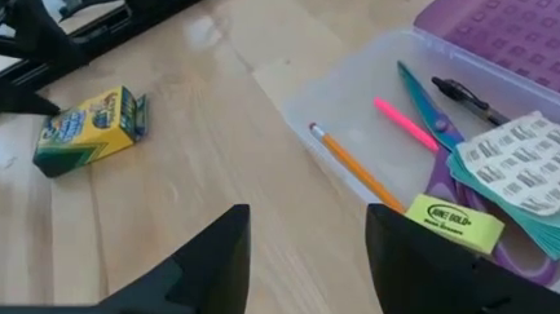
How long is the crayon box from one end to the other?
12.0 cm.
